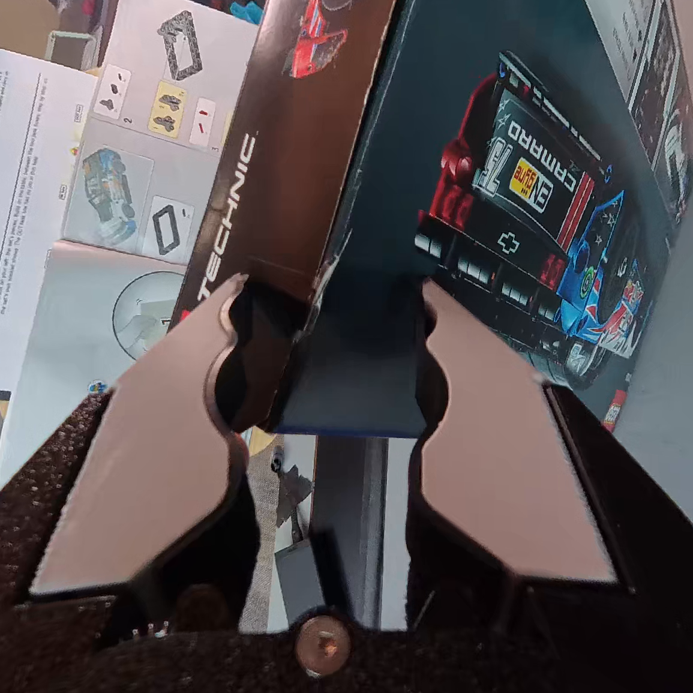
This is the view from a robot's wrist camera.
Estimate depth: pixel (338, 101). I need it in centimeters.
12 cm

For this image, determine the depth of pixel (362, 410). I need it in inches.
6 in

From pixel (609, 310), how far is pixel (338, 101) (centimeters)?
24 cm

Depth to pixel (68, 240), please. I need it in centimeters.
40 cm

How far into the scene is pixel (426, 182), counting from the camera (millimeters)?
139 mm

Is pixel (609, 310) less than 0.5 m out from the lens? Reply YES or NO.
YES

